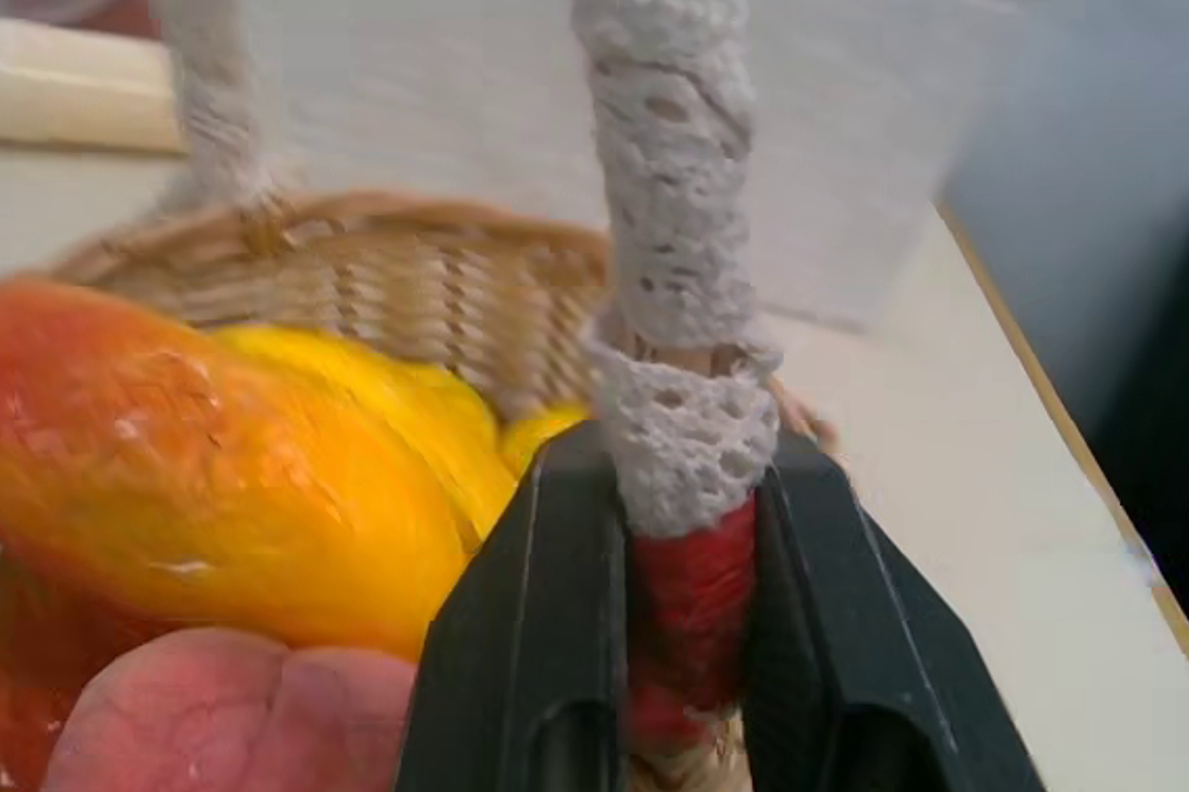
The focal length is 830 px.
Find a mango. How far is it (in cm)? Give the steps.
Location: (187, 481)
Edges: (131, 613), (240, 355)
Apparent span = √((240 − 131)² + (613 − 355)²) = 280 px
True span ≈ 4.7 cm
Depth = focal length × true span ÷ apparent span = 830 × 4.7 ÷ 280 = 13.9 cm
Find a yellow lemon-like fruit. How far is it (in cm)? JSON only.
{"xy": [471, 471], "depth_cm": 19.2}
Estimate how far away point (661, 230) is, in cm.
6.2
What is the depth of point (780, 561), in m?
0.066
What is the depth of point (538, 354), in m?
0.246
